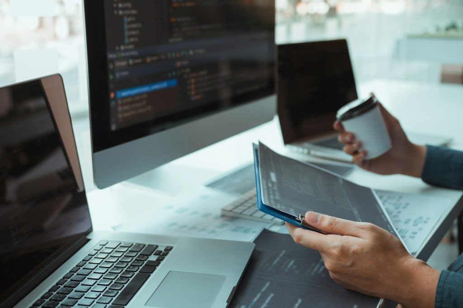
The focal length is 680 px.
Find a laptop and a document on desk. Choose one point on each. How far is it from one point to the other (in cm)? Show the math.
Laptop: pixel (320, 97), depth ≈ 155.7 cm
Document on desk: pixel (195, 218), depth ≈ 111.8 cm
Difference in the image plane ≈ 35.1 cm
Depth difference = 155.7 - 111.8 = 43.9 cm
Straight-line distance = sqrt(difference in the image plane^2 + depth difference^2) = sqrt(35.1^2 + 43.9^2) = 56.2 cm
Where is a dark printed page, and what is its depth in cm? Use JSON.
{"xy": [292, 278], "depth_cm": 93.0}
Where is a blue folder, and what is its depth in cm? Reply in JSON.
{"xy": [274, 210], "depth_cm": 91.5}
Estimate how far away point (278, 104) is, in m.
1.480
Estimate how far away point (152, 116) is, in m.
1.138
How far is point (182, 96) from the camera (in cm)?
119.8
